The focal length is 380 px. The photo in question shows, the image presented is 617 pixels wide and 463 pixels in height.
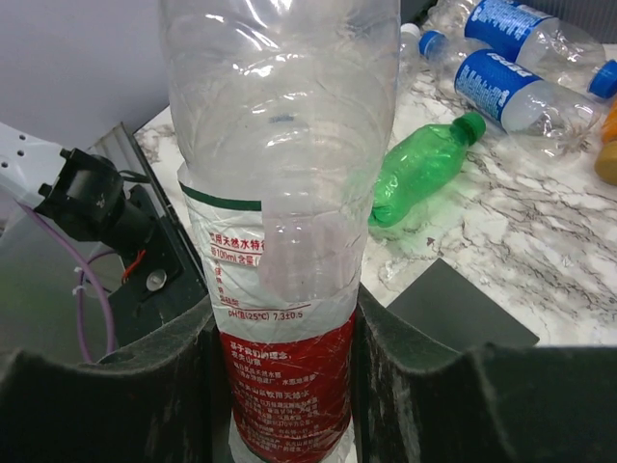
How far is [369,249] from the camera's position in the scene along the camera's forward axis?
39.1 centimetres

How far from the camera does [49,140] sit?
25.58 inches

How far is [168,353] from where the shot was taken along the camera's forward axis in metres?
0.08

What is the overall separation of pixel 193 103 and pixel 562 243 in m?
0.35

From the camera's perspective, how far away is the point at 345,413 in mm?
111

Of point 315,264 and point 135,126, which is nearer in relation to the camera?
point 315,264

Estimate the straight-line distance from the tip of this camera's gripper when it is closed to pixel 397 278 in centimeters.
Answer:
23.6

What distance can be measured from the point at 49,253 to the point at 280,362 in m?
0.65

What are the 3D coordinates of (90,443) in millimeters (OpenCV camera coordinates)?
(-28, 26, 47)

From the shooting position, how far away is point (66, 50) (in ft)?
1.90

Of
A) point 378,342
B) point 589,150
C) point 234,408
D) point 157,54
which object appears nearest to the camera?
point 378,342

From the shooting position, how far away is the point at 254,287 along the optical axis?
8.3 centimetres

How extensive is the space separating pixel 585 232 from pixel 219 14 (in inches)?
14.18

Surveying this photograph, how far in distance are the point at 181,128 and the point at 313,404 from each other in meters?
0.08

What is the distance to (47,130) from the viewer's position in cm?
63.8

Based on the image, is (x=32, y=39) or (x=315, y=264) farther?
(x=32, y=39)

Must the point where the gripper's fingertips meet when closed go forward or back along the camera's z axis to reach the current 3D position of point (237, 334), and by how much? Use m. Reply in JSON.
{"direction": "back", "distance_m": 0.059}

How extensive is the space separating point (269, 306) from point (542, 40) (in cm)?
43.7

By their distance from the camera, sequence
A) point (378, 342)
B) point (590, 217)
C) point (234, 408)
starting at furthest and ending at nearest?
point (590, 217)
point (234, 408)
point (378, 342)

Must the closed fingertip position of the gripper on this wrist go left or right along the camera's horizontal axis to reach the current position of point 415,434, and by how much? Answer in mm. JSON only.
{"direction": "right", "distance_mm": 21}

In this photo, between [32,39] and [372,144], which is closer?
[372,144]

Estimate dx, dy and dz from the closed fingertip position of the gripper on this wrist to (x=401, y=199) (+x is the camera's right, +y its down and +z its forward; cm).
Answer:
(8.9, -5.2, 19.9)

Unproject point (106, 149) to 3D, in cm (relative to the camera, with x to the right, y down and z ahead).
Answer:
(-36.6, -15.1, 67.0)

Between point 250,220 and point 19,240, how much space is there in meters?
0.75

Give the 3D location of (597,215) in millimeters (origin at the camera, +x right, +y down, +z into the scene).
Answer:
(249, -16, 325)

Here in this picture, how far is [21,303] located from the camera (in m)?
0.56

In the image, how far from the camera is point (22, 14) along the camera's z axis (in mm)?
528
